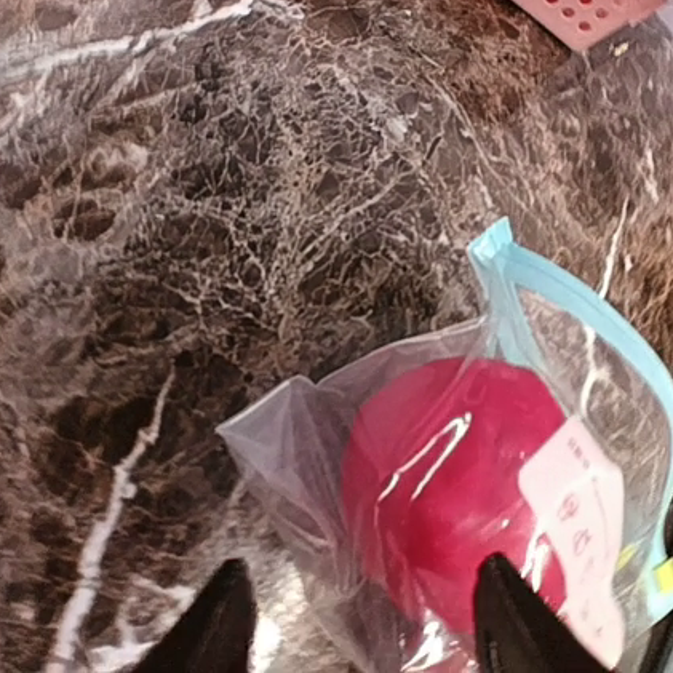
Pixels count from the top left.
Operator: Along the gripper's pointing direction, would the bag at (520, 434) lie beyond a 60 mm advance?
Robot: no
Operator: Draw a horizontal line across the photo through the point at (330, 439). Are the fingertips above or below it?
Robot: In the photo, the fingertips are below the point at (330, 439).
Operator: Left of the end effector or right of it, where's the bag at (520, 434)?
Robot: Right, judging by the image.
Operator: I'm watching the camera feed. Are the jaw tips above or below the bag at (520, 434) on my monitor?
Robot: In the 2D image, the jaw tips are below the bag at (520, 434).
